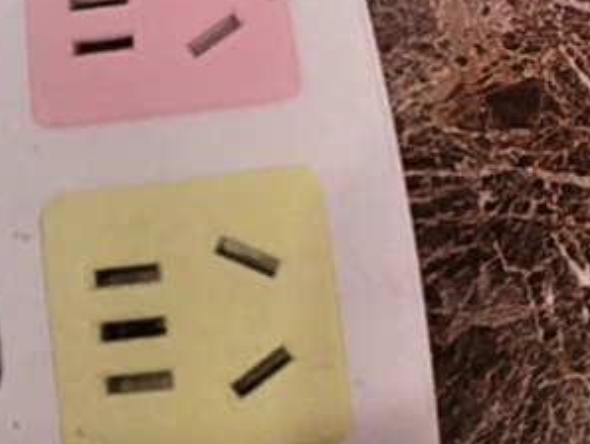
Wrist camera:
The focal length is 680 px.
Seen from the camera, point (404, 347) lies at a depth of 82 mm.
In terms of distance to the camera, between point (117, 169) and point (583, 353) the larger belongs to point (583, 353).
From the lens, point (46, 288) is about 74 mm away.
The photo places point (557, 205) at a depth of 121 mm.
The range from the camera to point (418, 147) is 118 mm.
